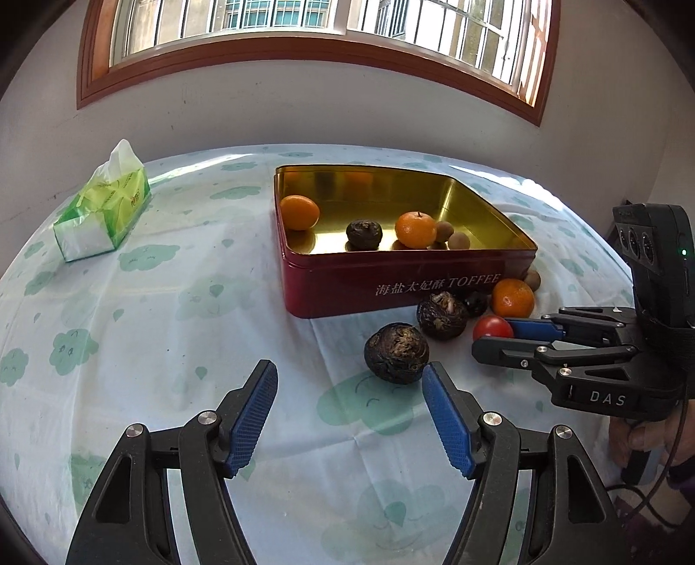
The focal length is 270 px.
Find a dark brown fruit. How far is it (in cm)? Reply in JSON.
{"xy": [365, 234], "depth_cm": 23.7}
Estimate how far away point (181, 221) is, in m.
0.252
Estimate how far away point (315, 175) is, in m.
0.282
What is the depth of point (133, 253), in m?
0.204
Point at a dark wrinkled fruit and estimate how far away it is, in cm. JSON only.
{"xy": [396, 353], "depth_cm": 14.2}
